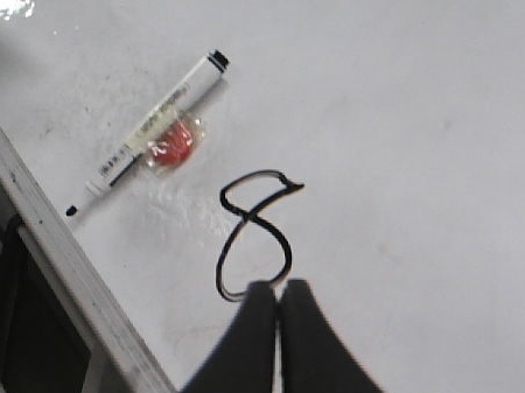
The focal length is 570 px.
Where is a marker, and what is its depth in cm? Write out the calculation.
Location: (204, 75)
Opposite edges: (65, 213), (223, 56)
Size in pixels = √((223 − 65)² + (213 − 56)²) = 223 px
Actual size ≈ 13.9 cm
Distance from the camera = focal length × actual size / size in pixels = 570 × 13.9 / 223 = 35.5 cm
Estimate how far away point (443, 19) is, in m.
0.34
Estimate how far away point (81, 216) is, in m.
0.37
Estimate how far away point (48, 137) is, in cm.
40.6
